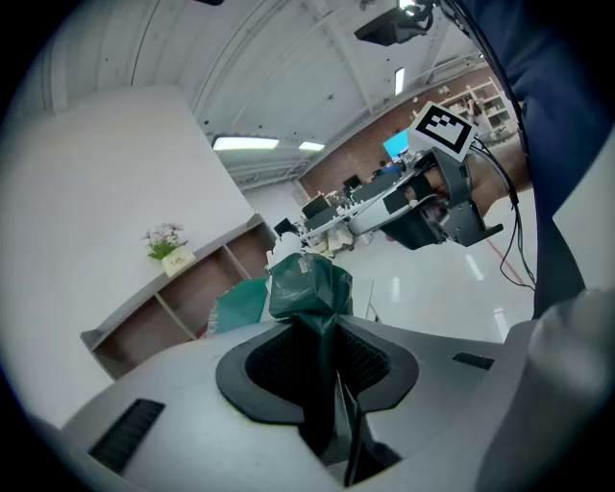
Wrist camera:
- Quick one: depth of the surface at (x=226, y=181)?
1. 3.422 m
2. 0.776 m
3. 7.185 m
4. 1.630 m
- 2
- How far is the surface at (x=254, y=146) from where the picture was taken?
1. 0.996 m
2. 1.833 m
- 2
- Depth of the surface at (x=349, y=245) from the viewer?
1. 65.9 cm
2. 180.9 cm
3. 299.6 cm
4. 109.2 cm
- 3
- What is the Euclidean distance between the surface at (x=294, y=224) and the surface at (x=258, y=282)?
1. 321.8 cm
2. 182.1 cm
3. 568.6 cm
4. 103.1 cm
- 1
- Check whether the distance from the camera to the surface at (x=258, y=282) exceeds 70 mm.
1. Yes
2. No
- 1
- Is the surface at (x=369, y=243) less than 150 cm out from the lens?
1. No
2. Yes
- 1
